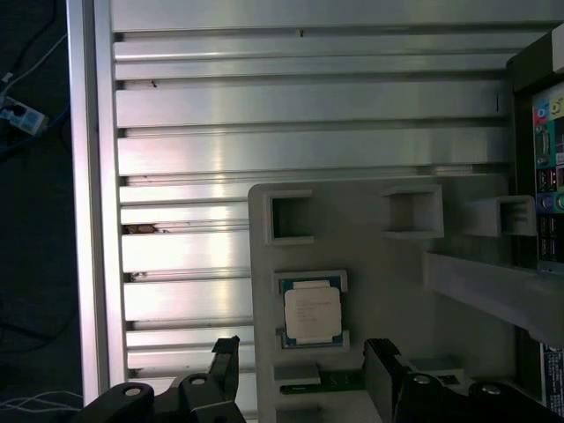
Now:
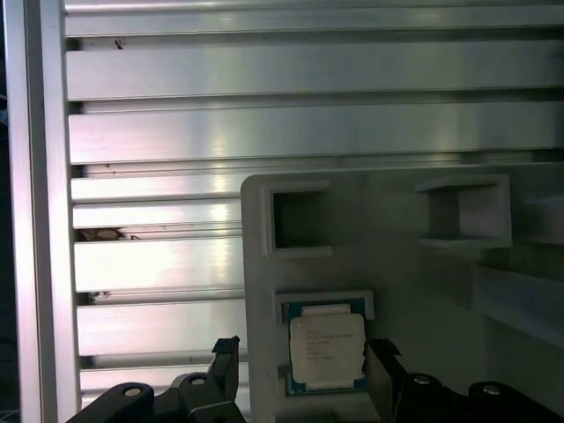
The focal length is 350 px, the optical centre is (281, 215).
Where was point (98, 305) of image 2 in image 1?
[139, 282]
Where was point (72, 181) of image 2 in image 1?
[120, 188]
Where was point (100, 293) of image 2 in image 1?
[140, 273]
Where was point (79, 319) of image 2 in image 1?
[125, 293]
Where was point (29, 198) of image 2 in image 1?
[87, 202]
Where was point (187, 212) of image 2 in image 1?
[206, 212]
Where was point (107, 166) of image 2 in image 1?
[145, 177]
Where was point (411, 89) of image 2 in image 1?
[377, 117]
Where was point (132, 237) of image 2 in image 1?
[164, 231]
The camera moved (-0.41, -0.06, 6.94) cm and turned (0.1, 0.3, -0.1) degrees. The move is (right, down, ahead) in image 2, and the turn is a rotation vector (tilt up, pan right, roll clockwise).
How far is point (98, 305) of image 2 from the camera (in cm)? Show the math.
Same point in image 1: (139, 282)
Lens distortion: small
With the camera's turn undone = (139, 282) rotated by (-0.1, -0.3, 0.1) degrees = (137, 283)
Shift in x = 137 - 98 = 39 px
Pixels from centre = 137 - 281 = -144 px
Depth = (focal length · move right - pixels from centre · move ahead) / shift = (350 · (-0.41) - (-144) · 6.94) / 39 = (-143.5 - (-999.36)) / 39 = 855.86 / 39 = 21.9 cm
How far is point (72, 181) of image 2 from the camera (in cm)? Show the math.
Same point in image 1: (120, 188)
Lens distortion: small
With the camera's turn undone = (120, 188) rotated by (-0.1, -0.3, 0.1) degrees = (118, 188)
Shift in x = 118 - 72 = 46 px
Pixels from centre = 118 - 281 = -163 px
Depth = (focal length · move right - pixels from centre · move ahead) / shift = (350 · (-0.41) - (-163) · 6.94) / 46 = (-143.5 - (-1131.22)) / 46 = 987.72 / 46 = 21.5 cm
